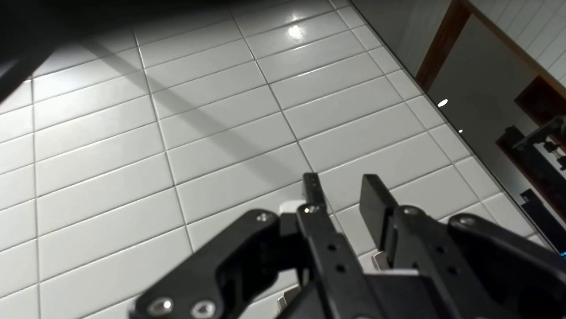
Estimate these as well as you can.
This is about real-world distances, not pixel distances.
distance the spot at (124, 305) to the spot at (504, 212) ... 61.3 cm
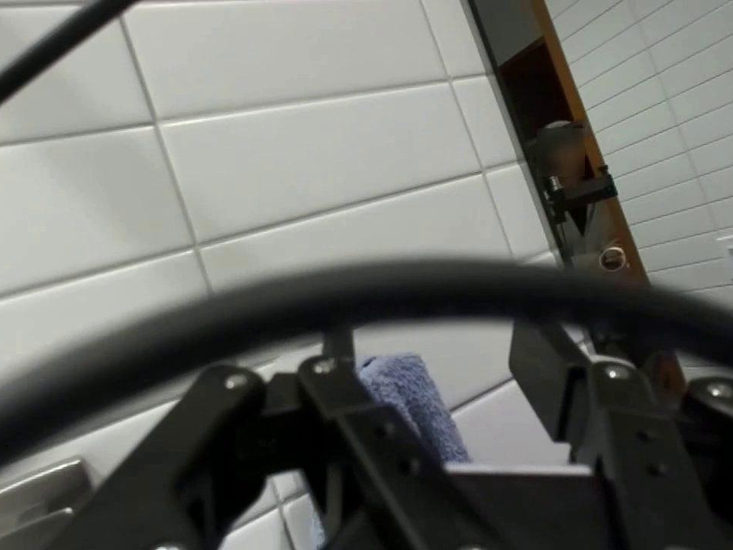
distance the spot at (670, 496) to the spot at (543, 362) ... 8.2 cm
